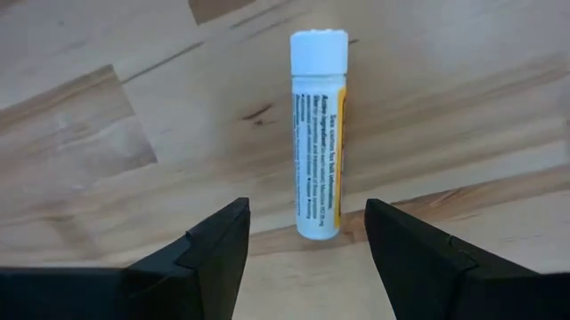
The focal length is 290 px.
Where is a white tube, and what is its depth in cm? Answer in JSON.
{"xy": [318, 133], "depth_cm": 9.7}
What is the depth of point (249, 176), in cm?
12.8
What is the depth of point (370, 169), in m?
0.118
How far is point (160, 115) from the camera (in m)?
0.124
